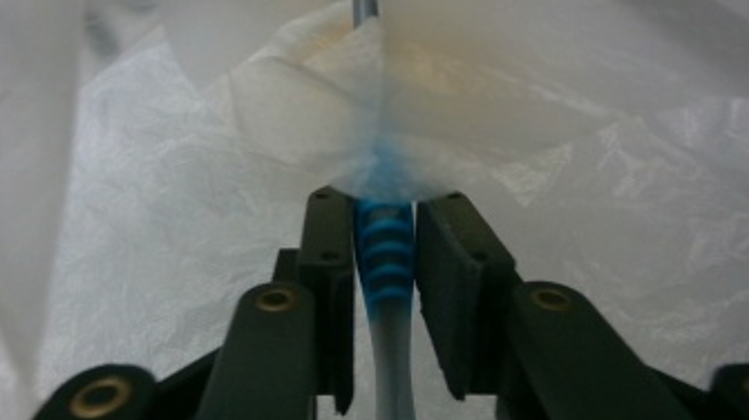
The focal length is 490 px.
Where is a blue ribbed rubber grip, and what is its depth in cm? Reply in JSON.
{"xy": [381, 217], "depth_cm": 9.5}
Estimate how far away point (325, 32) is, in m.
0.208
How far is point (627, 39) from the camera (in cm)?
21.7
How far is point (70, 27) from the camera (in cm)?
21.4
